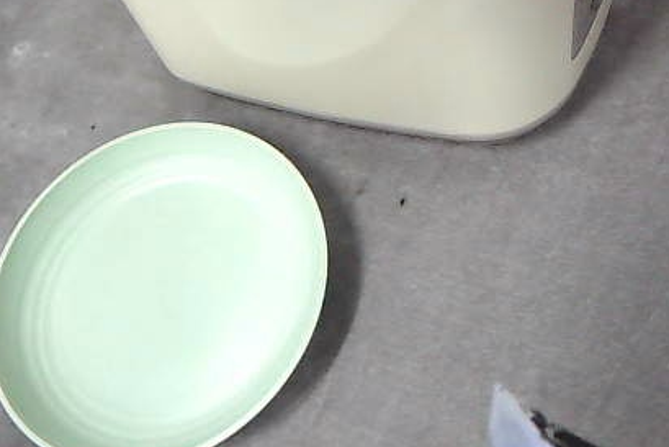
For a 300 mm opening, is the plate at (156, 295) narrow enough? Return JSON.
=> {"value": true}
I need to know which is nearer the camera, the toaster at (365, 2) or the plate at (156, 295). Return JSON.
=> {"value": "toaster"}
